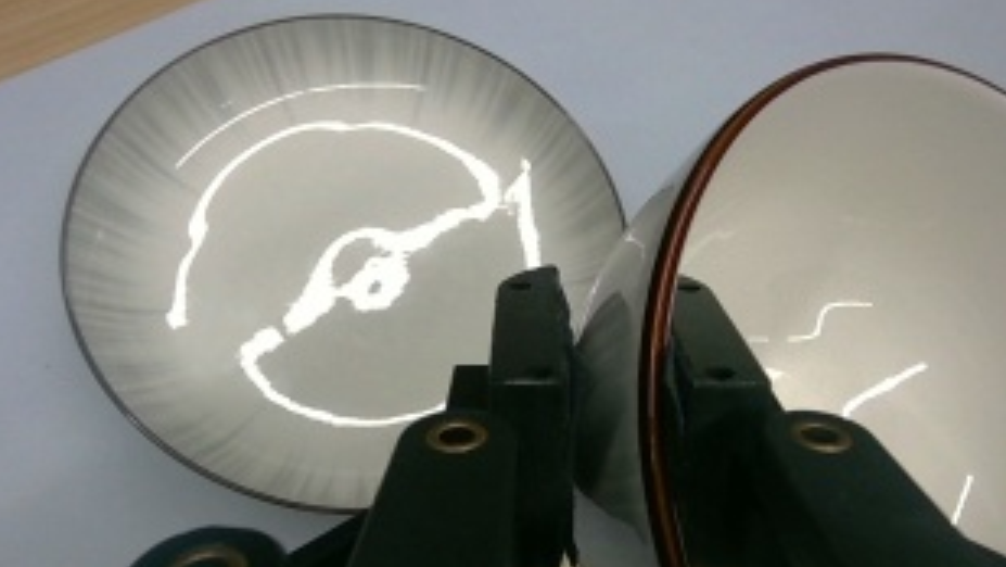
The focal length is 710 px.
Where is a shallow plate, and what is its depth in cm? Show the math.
Position in the image: (340, 171)
Edges: (130, 417), (497, 61)
Size in the image = sqrt((497 - 130)**2 + (417 - 61)**2) = 511 px
Real size ~ 17.7 cm
Distance = focal length * real size / size in the image = 710 * 17.7 / 511 = 24.6 cm
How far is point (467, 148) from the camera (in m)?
0.28
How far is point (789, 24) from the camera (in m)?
0.35
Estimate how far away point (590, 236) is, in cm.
26.3
